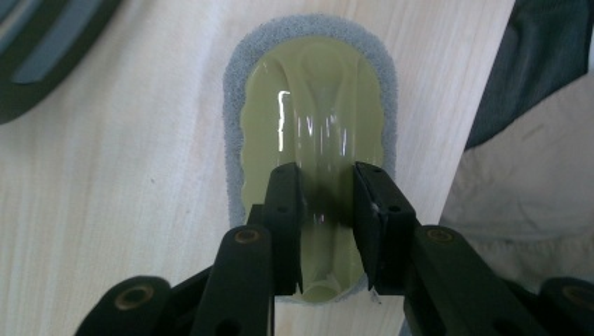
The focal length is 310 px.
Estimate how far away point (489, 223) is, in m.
0.268
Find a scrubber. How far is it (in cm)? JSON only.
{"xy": [310, 107], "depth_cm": 9.9}
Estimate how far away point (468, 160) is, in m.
0.248
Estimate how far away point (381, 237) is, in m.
0.076
